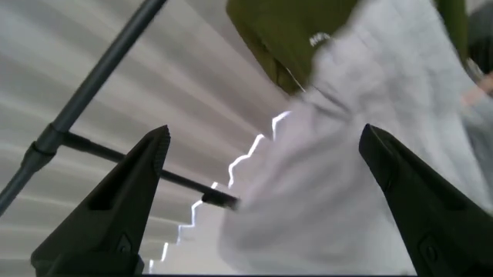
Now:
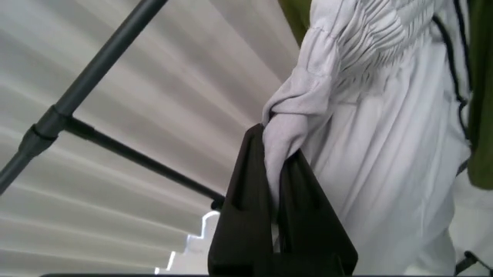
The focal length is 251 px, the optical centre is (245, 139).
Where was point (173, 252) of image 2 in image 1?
[166, 243]
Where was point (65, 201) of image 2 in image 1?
[54, 205]
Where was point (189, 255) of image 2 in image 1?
[183, 244]
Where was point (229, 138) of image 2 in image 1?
[212, 129]
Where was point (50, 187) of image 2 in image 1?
[37, 192]
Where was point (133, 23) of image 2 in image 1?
[121, 44]
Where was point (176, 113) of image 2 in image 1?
[158, 110]
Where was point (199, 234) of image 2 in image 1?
[189, 223]
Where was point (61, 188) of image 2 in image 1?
[48, 192]
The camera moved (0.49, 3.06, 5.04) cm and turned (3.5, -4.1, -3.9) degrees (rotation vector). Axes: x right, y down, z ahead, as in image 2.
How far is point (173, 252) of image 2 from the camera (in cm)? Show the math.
Match in image 1: (166, 243)
Lens distortion: small
Corrected for the turn = (166, 243) rotated by (-3.5, 4.1, 3.9) degrees = (176, 254)
Shift in x = 176 - 173 = 3 px, too small to triangulate
Depth ≈ 167.6 cm
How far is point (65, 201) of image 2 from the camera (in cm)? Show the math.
Match in image 1: (54, 205)
Lens distortion: small
Corrected for the turn = (54, 205) rotated by (-3.5, 4.1, 3.9) degrees = (74, 206)
Shift in x = 74 - 65 = 9 px, too small to triangulate
Depth ≈ 115.7 cm
